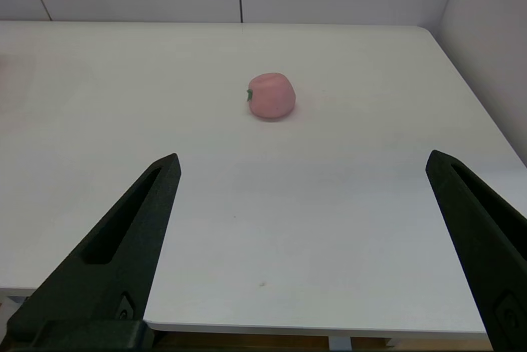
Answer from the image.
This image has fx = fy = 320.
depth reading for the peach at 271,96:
39.8 cm.
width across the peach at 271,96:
6.1 cm.
